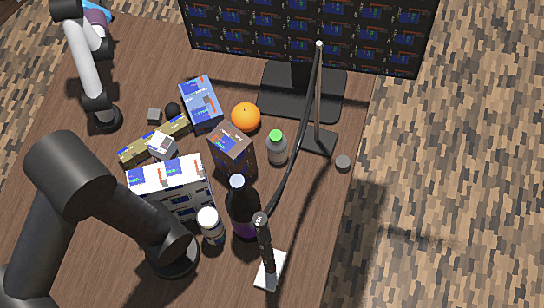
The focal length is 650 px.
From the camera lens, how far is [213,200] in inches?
58.62

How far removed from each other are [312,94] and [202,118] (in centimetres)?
38.2

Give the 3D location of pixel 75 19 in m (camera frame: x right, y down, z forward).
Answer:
(-0.440, -0.302, 1.441)

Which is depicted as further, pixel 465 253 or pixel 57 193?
pixel 465 253

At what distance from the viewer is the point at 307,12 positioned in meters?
1.376

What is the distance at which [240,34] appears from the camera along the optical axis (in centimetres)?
150.0

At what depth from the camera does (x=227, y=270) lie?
1.509m

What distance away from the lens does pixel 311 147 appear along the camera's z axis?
161.2cm

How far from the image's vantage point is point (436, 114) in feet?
8.607

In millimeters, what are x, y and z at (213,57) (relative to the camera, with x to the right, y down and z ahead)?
(-158, -261, 1754)

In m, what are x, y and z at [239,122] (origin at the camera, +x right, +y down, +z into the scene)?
(-0.082, -0.077, 1.603)

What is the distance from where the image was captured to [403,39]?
1.396 metres

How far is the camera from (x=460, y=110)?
2.626 m

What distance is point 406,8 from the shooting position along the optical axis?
1.300 m

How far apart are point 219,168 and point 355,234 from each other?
0.982 metres

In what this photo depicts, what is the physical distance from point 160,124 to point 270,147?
0.321 metres

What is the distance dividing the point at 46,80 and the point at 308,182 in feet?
5.433

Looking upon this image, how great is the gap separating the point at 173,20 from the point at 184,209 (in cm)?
158.8

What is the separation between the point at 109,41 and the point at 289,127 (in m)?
0.492
